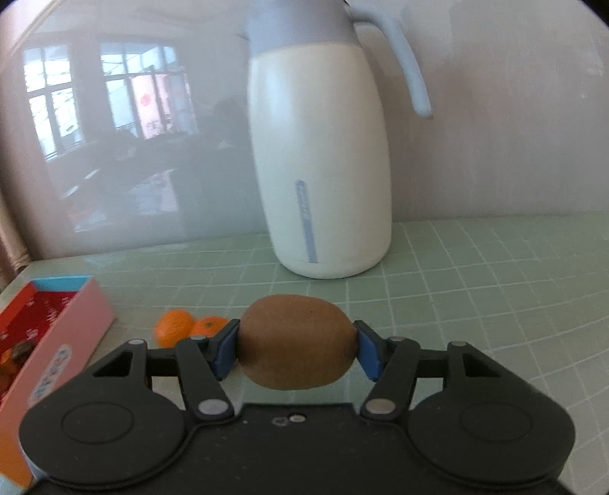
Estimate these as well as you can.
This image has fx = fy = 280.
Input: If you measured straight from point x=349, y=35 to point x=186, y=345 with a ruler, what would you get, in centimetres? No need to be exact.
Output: About 24 centimetres apart.
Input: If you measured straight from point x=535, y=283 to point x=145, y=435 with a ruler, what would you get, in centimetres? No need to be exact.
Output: About 31 centimetres apart.
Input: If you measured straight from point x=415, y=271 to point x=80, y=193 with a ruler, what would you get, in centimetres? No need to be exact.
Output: About 57 centimetres apart.
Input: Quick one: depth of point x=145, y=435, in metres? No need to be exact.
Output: Estimated at 0.04 metres.
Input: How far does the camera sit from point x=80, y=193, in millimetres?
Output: Looks like 419 millimetres.
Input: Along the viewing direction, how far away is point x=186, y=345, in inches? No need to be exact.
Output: Point x=186, y=345 sits about 3 inches away.
